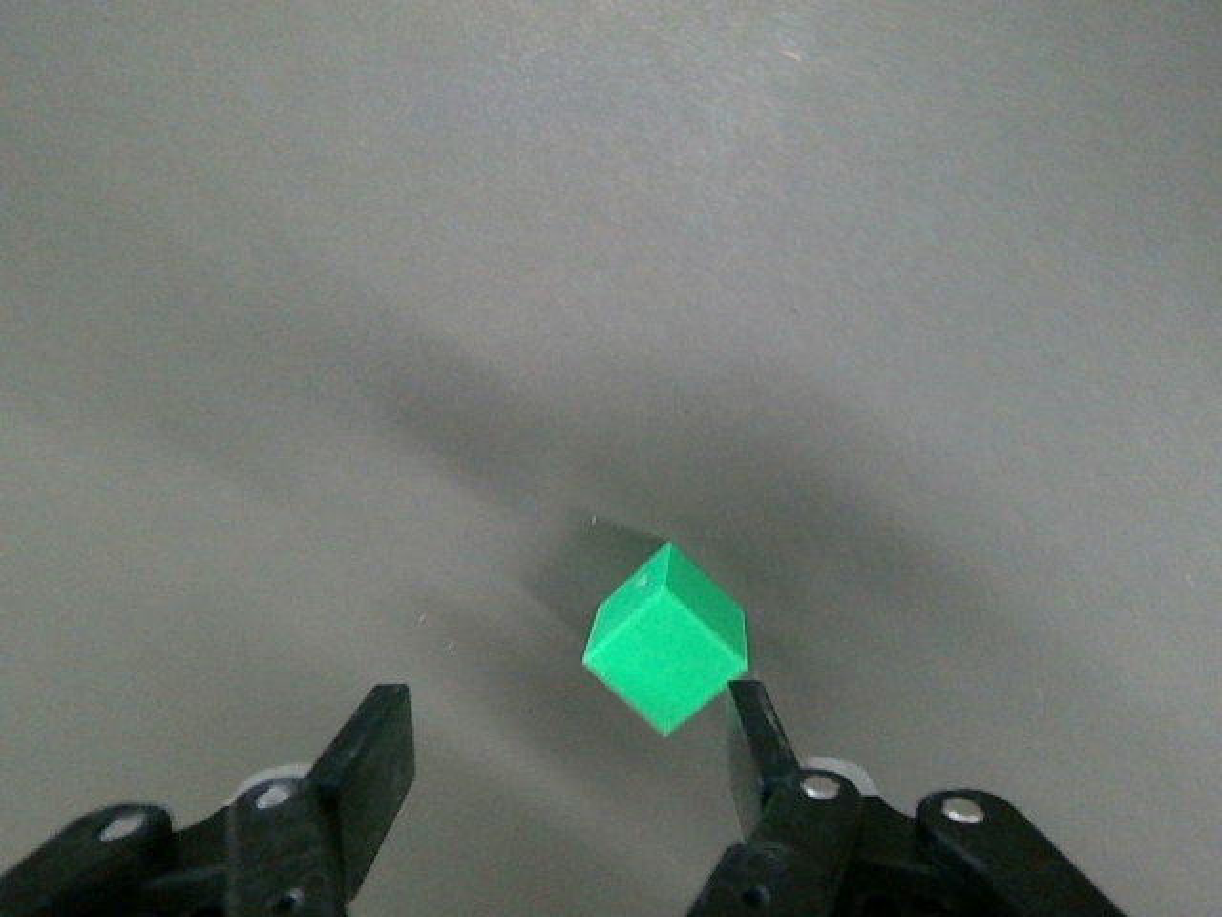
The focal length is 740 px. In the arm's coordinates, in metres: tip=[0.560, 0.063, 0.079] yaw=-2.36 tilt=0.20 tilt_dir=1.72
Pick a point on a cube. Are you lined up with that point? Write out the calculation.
Cube: pixel (663, 637)
Where the gripper would land: (604, 629)
Offset right in the image ≈ 0.018 m
Offset up in the image ≈ -0.001 m
Image right, in the arm's axes = (cos(yaw), sin(yaw)) = (cos(-2.36), sin(-2.36)) = (-0.710, -0.704)
Image up, in the arm's axes = (-sin(yaw), cos(yaw)) = (0.704, -0.710)
Move = offset right × image right + offset up × image up = 0.018 × (-0.710, -0.704) + (-0.001) × (0.704, -0.710) = (-0.013, -0.012) m
Goal = tip + move = (0.560, 0.063) + (-0.013, -0.012) = (0.547, 0.051) m
Length of the move = √((-0.013)² + (-0.012)²) = 0.018 m
Lined up (within 0.02 m)? 0.018 < 0.02, so yes
